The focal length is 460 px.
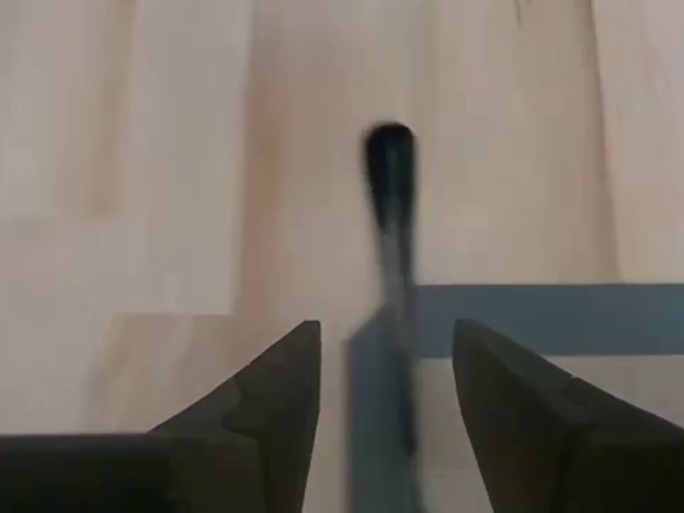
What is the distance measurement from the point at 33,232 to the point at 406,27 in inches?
6.31

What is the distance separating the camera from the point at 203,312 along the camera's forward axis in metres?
0.16

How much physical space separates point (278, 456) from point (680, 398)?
15.7 centimetres

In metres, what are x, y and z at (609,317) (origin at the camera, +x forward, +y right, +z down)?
(0.160, 0.094, 0.021)

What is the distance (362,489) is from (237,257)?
88mm

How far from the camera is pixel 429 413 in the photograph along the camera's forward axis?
0.503 ft

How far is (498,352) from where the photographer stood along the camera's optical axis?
0.277 feet

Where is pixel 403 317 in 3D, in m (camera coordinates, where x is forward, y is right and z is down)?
(0.160, 0.021, 0.021)

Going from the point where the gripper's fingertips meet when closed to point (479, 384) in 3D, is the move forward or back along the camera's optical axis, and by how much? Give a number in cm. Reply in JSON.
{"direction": "back", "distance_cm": 2.1}

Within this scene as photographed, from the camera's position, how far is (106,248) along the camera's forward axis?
16.4cm

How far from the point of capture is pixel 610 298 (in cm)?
16.2

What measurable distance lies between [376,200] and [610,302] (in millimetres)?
91

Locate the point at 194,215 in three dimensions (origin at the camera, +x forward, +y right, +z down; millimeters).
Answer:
(167, -53, -15)

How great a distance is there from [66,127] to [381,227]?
4.86 inches

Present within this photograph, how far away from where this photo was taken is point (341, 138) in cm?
17.3

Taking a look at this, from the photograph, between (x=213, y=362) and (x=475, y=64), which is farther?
(x=475, y=64)

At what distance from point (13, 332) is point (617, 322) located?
0.686 feet

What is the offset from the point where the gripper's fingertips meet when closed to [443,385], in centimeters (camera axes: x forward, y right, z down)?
(4.6, 2.2, 2.4)

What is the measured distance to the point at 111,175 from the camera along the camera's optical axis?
0.17 m

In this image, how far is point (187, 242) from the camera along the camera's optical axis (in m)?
0.17

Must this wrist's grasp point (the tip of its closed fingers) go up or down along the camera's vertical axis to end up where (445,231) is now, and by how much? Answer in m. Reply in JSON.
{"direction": "up", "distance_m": 0.028}

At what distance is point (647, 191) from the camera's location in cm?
17.0

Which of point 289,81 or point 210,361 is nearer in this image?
point 210,361

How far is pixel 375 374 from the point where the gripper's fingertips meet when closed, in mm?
51
